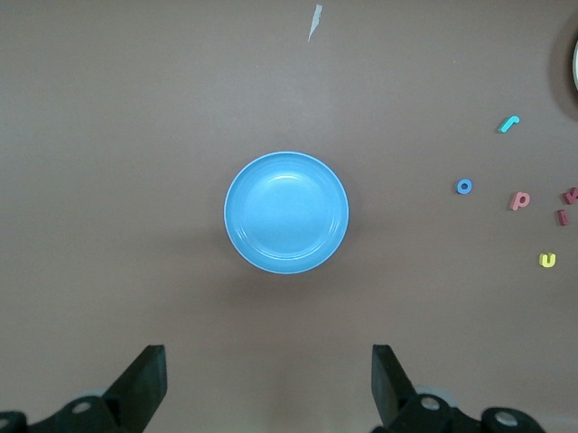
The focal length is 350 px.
how far the blue plate at (286, 213) from gripper fingers
1: 28.3 cm
2: 61.2 cm
3: 41.6 cm
3: 41.6 cm
